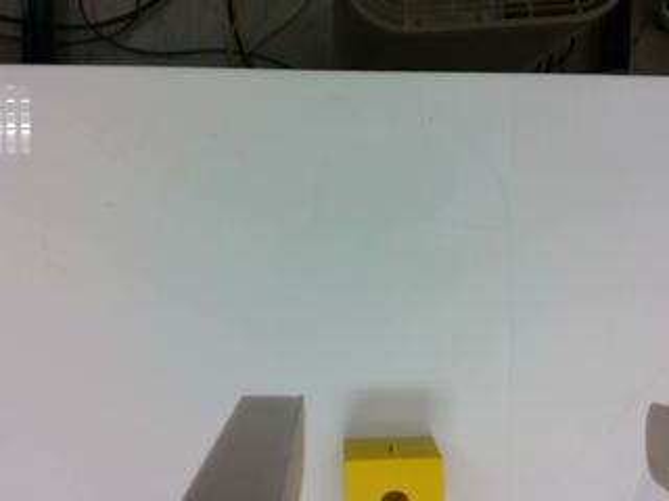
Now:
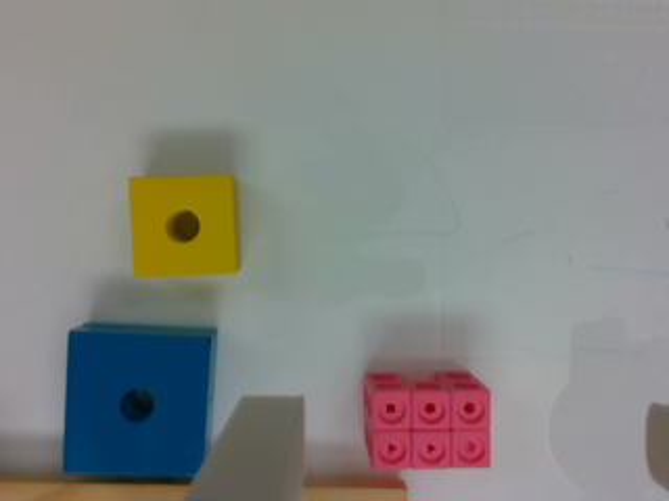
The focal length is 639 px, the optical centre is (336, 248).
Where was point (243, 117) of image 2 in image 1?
[440, 378]
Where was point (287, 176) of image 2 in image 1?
[482, 435]
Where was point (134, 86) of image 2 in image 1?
[336, 351]
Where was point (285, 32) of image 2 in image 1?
[481, 296]
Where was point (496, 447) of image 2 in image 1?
out of view
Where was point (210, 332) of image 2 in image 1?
out of view
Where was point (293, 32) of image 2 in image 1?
[489, 296]
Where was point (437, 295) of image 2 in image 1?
out of view
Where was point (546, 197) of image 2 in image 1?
out of view
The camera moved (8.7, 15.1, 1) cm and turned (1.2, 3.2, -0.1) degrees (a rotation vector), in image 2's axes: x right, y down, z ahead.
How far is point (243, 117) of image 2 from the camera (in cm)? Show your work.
Match in image 1: (440, 378)
Lens distortion: small
Without the rotation = (440, 378) rotated by (-1.2, -3.2, 0.1) degrees = (404, 391)
Shift in y = 391 - 117 = 274 px
Pixels from centre = 391 - 248 = 143 px
Depth = (focal length × move down - pixels from centre × move ahead) / shift = (639 × 15.1 - 143 × 1) / 274 = (9648.9 - 143) / 274 = 9505.9 / 274 = 34.7 cm
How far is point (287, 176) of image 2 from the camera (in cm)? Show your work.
Match in image 1: (482, 435)
Lens distortion: small
Without the rotation = (482, 435) rotated by (-1.2, -3.2, 0.1) degrees = (445, 448)
Shift in y = 448 - 176 = 272 px
Pixels from centre = 448 - 248 = 200 px
Depth = (focal length × move down - pixels from centre × move ahead) / shift = (639 × 15.1 - 200 × 1) / 272 = (9648.9 - 200) / 272 = 9448.9 / 272 = 34.7 cm
